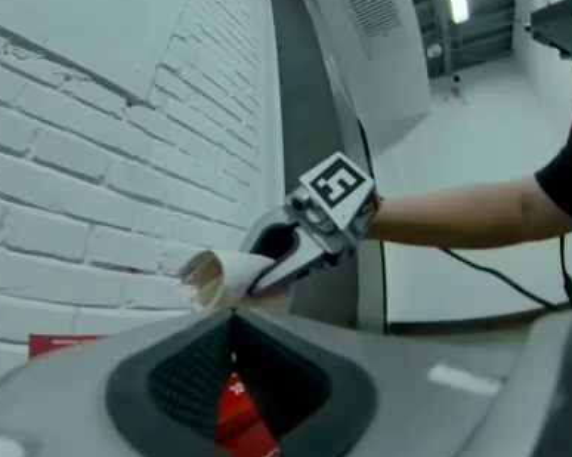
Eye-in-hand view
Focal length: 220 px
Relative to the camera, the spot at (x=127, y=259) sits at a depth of 29.3 cm.
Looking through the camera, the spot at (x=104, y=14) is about 21.5 cm away.
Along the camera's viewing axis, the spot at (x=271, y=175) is 66.4 cm out.
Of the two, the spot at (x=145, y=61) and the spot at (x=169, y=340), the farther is the spot at (x=145, y=61).
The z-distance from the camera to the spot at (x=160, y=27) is 33.2 cm.
